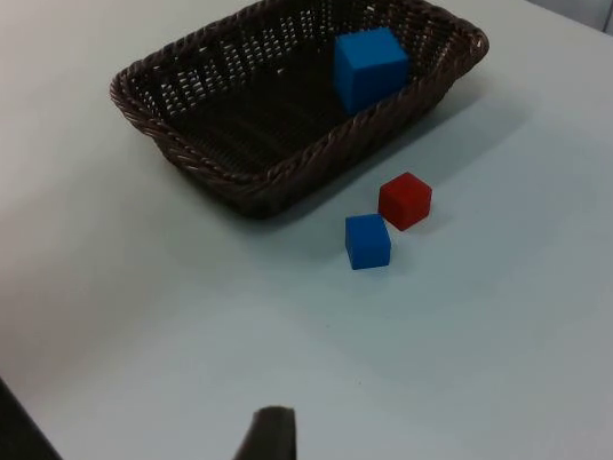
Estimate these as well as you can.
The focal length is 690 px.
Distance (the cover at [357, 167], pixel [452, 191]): cover not found
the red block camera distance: 53.9 centimetres
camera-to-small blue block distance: 51.1 centimetres
